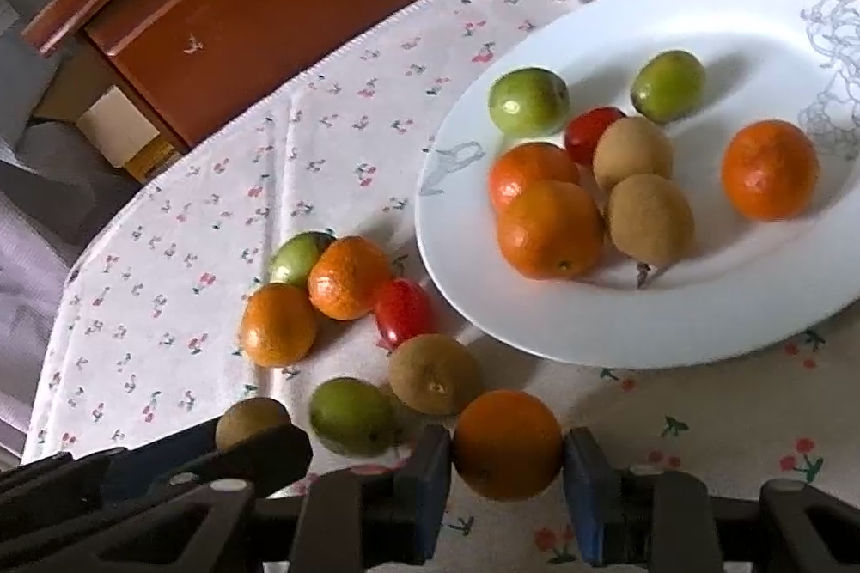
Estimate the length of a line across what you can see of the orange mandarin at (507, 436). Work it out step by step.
Actual size ≈ 2.5 cm
Opposite edges: (507, 389), (507, 502)
Size in pixels = 502 - 389 = 113 px
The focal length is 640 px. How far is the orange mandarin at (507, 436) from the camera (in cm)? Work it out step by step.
Depth = focal length · actual size / size in pixels = 640 · 2.5 / 113 = 14.2 cm
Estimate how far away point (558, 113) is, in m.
0.247
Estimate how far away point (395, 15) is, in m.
0.398
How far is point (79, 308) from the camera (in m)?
0.392
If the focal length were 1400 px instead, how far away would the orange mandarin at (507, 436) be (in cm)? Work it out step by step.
Depth = focal length · actual size / size in pixels = 1400 · 2.5 / 113 = 31.0 cm
